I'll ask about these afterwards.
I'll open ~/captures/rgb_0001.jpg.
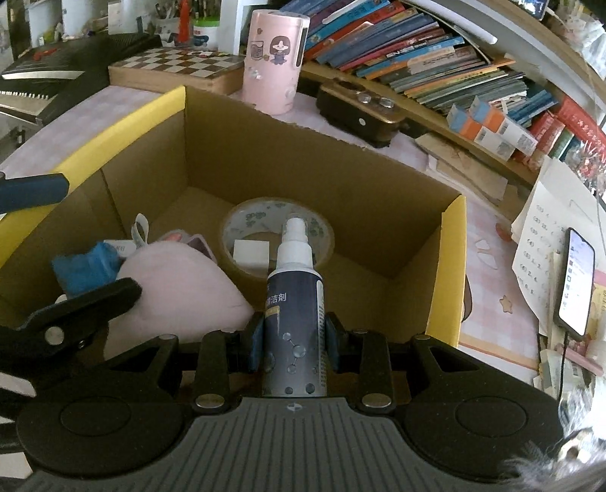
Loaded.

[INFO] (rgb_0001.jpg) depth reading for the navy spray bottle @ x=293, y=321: 0.121 m
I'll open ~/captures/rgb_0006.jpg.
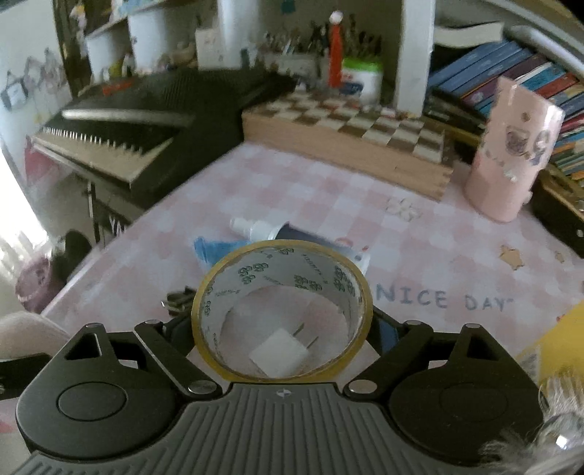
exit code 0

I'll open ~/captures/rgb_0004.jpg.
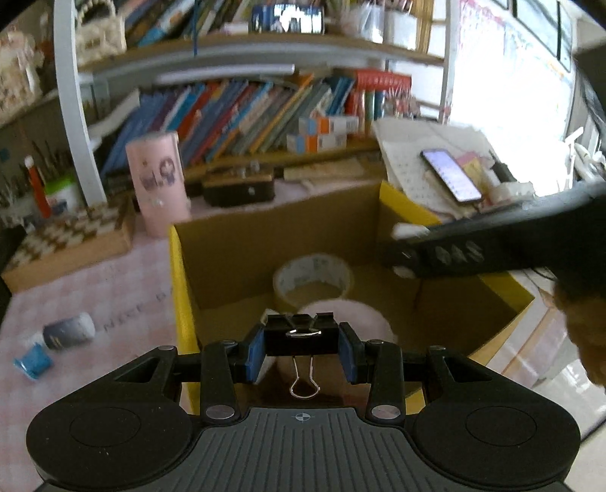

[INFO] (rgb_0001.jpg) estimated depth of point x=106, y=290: 0.103 m
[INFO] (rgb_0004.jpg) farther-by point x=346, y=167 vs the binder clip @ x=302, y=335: 0.509 m
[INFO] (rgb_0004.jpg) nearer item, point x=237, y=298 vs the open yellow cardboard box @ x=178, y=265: the open yellow cardboard box @ x=178, y=265
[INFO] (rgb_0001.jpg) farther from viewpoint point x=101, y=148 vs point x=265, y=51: point x=265, y=51
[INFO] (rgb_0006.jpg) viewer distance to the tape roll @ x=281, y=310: 0.195 m
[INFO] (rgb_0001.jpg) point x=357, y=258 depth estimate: 0.253 m
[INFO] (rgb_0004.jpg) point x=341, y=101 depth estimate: 0.644 m
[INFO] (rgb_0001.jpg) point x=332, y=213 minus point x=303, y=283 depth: 0.093 m
